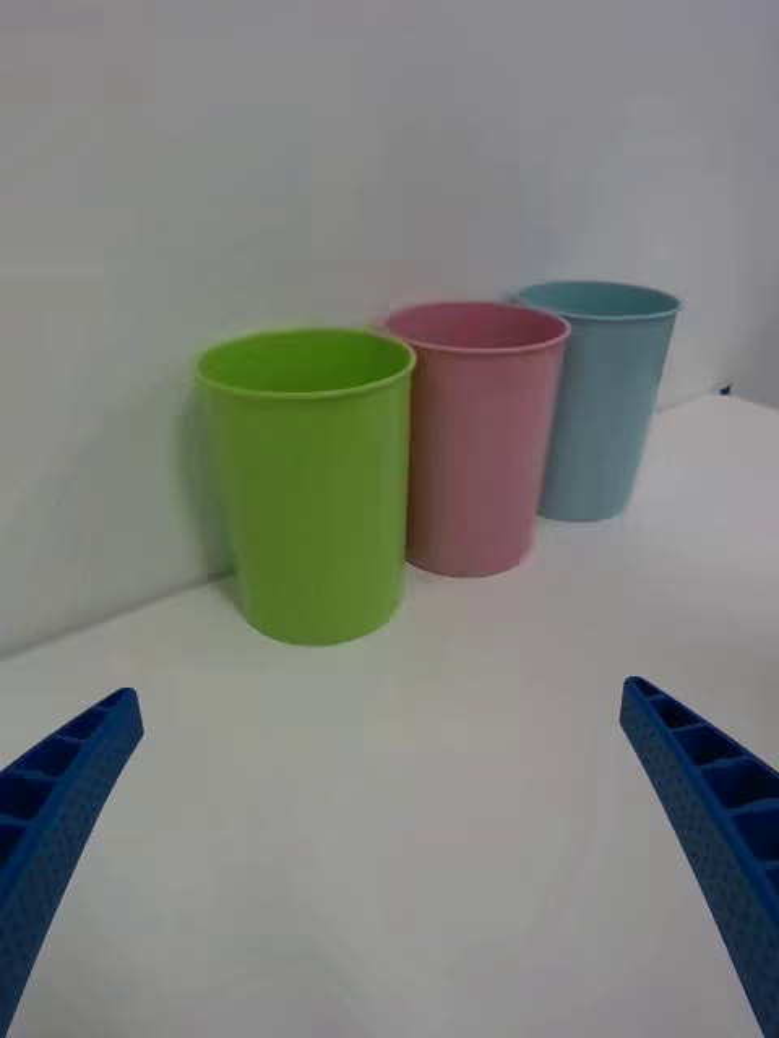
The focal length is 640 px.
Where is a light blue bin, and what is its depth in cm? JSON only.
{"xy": [606, 398], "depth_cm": 61.9}
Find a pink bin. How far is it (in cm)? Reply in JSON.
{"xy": [474, 432], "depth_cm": 53.6}
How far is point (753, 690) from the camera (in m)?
0.484
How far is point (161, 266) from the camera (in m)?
0.471
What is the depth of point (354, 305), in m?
0.579
